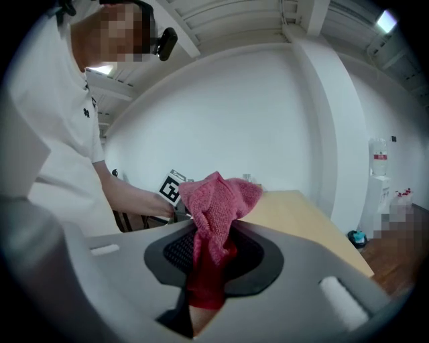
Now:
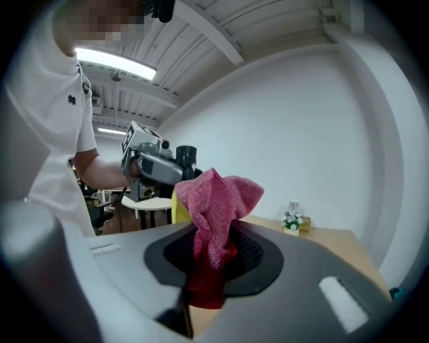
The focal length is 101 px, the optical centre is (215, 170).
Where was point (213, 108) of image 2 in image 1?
[170, 100]
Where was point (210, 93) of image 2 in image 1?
[166, 84]
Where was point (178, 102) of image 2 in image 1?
[133, 94]
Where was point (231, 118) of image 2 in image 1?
[188, 108]
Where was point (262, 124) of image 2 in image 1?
[215, 113]
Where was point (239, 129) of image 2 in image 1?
[195, 119]
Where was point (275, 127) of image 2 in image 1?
[225, 116]
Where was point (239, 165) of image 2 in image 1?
[199, 151]
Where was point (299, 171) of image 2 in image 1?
[247, 149]
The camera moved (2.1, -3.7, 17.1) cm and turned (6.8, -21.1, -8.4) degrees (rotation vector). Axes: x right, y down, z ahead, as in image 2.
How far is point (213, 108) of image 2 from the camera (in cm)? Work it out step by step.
In image 1: (170, 100)
Lens distortion: too large to triangulate
Depth ~ 144.7 cm
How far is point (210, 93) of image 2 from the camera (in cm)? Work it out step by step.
In image 1: (166, 84)
Lens distortion: too large to triangulate
Depth ~ 152.7 cm
